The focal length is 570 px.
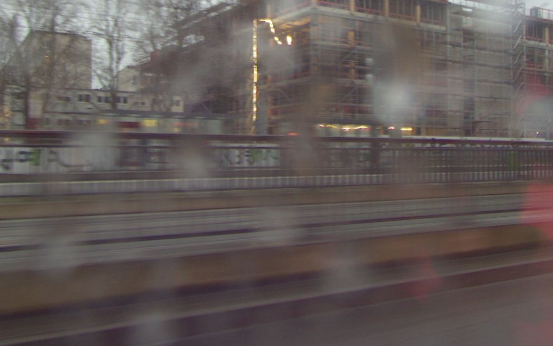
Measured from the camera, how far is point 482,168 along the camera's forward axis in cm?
768

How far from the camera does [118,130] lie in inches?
1039

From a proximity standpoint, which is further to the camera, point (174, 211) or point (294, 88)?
point (294, 88)

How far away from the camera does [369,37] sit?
1655cm

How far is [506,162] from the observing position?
26.6ft

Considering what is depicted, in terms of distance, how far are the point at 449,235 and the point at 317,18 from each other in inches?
2170

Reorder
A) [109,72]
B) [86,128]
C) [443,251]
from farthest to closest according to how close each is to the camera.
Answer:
[86,128]
[109,72]
[443,251]

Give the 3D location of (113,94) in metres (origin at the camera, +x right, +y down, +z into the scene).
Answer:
(-18.14, -8.31, 60.80)

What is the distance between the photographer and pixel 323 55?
69906 mm

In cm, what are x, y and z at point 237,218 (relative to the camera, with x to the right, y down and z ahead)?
(-84, 93, 1204)

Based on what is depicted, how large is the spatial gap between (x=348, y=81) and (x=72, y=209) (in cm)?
5519

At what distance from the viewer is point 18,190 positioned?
1129cm

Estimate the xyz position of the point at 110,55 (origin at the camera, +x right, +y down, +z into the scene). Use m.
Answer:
(-18.21, -12.28, 59.76)

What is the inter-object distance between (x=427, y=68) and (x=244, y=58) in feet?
103

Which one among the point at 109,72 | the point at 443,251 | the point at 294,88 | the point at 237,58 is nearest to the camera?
the point at 443,251

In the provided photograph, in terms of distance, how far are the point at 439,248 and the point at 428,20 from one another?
70432 millimetres

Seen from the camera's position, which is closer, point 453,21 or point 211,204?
point 211,204

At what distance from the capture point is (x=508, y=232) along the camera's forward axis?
768 centimetres

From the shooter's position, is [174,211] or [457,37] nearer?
[174,211]

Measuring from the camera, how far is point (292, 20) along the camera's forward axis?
67160 millimetres

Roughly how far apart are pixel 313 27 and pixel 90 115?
28.7 metres

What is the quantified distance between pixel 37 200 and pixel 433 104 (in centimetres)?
6585

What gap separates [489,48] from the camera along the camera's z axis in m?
79.8
